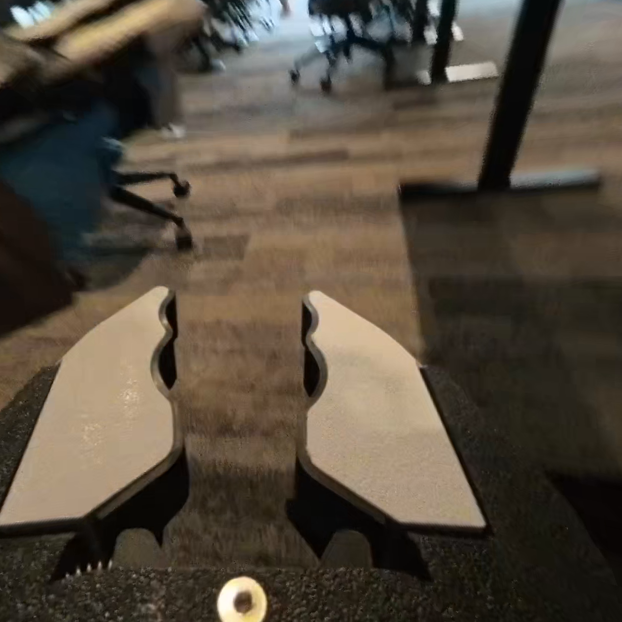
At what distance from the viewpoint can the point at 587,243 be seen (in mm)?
1188

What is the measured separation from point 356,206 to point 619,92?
55.77 inches

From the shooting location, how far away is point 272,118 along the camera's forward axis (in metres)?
2.27

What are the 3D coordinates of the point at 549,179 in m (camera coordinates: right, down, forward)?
(0.699, -0.398, 1.400)

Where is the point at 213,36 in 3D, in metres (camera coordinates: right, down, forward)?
(-0.957, -2.591, 3.820)

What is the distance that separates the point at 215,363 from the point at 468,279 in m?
0.66

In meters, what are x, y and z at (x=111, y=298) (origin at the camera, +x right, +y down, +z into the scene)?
(-0.593, -0.037, 1.114)

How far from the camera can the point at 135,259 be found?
127.2 cm

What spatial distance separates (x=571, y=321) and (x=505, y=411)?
30.5 centimetres

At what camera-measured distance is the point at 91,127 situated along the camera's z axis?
19.8 cm

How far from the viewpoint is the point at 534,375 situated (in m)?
0.86

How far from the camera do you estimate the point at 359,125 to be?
2.04 metres

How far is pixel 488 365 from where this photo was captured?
886 millimetres

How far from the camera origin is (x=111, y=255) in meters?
1.30

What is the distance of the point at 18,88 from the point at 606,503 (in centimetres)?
81.0

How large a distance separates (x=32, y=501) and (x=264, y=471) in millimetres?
704

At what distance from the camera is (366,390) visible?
0.288 feet
